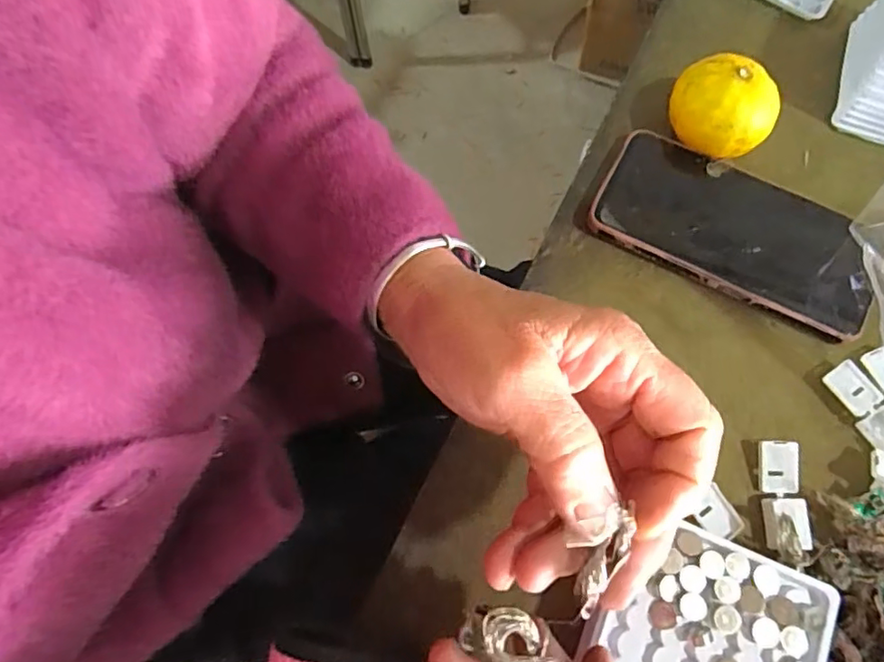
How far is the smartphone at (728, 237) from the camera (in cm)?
35.1
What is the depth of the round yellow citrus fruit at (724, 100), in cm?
36.4
